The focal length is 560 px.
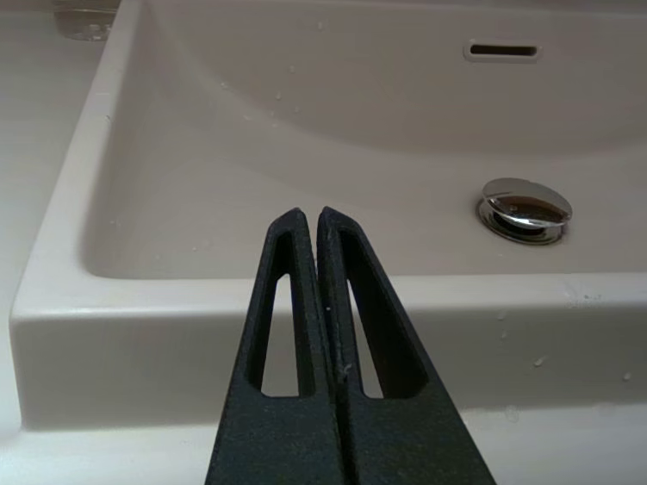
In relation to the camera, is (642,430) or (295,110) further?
(295,110)

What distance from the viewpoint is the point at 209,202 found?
339 mm

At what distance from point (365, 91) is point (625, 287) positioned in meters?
0.324

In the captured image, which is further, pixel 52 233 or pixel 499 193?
pixel 499 193

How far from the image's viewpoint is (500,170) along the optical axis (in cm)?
50.7

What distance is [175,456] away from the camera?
7.24 inches

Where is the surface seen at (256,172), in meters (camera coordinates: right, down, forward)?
(-0.050, -0.051, 0.407)

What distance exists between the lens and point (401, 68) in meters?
0.481

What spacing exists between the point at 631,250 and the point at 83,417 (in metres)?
0.385

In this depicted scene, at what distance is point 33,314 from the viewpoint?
0.155 metres

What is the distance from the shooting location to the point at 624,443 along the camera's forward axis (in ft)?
0.691

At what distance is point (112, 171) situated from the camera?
0.234 m

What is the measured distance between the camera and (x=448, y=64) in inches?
19.26

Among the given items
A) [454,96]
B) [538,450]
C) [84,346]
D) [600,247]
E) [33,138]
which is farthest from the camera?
[454,96]

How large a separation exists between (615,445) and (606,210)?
0.982 feet

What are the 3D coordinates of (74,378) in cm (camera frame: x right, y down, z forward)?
(-8.0, 4.3, 17.0)

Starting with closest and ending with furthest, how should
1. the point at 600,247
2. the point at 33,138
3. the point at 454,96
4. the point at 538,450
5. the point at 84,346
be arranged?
the point at 84,346 → the point at 538,450 → the point at 33,138 → the point at 600,247 → the point at 454,96

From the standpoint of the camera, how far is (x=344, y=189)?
444 millimetres

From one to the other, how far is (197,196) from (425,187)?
0.692 feet

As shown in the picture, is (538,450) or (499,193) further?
(499,193)

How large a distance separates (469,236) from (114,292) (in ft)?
1.023

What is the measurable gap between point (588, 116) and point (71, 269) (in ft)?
1.591

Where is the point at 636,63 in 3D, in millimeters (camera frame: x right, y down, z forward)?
(266, -154, 515)
